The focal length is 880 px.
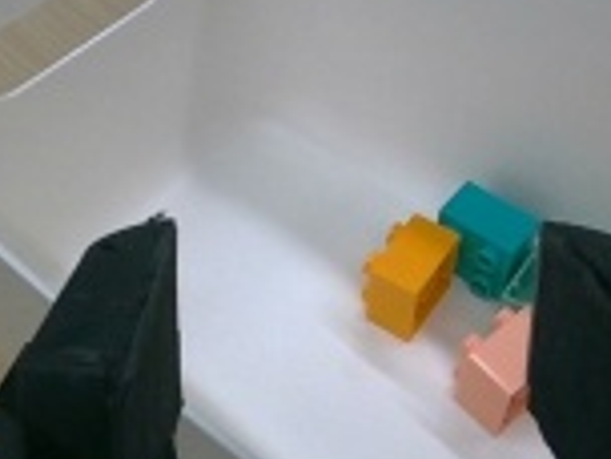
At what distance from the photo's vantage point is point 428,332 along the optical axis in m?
0.326

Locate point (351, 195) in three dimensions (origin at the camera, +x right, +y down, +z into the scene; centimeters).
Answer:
(1.9, -1.4, 36.6)

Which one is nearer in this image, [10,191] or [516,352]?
[516,352]

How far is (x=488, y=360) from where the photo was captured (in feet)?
0.925

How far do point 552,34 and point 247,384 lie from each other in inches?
6.22

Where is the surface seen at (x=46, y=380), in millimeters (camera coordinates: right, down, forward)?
(-21, 12, 69)

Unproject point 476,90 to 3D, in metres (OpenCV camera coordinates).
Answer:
(0.061, -0.050, 0.317)

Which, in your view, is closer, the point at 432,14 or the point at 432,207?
the point at 432,14

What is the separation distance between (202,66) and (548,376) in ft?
0.929

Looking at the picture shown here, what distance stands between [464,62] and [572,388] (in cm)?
23.7

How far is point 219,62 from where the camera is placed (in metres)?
0.359

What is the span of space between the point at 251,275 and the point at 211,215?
3.5 cm

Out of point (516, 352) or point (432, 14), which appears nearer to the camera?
point (516, 352)

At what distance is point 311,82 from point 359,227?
6.4cm

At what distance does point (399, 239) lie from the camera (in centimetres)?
31.2

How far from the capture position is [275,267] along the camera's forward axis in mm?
346

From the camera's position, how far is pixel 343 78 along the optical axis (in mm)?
356

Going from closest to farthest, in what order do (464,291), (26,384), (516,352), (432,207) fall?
(26,384) → (516,352) → (464,291) → (432,207)

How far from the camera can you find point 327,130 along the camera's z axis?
1.237 ft

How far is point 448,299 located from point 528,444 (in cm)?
6.2

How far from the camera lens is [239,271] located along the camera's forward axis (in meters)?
0.345

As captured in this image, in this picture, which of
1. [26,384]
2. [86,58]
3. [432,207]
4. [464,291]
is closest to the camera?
[26,384]

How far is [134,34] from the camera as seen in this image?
1.043 ft
